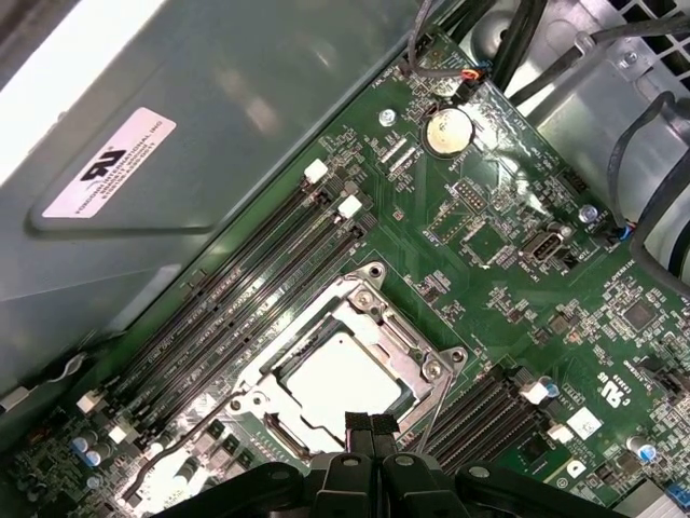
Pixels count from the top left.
<question>Report the depth value at the cpu located at (339, 378). In metres, please.</question>
<answer>0.196 m</answer>
<question>Report the depth value at the point at (392, 344). In metres, please.</question>
<answer>0.194 m</answer>
<question>Report the depth value at the point at (458, 425). In metres, please.</question>
<answer>0.201 m</answer>
<question>Report the depth value at the point at (83, 169). In metres, please.</question>
<answer>0.082 m</answer>
<question>Report the depth value at the point at (491, 376). In metres, please.</question>
<answer>0.199 m</answer>
<question>Report the depth value at the point at (484, 27). In metres, please.</question>
<answer>0.201 m</answer>
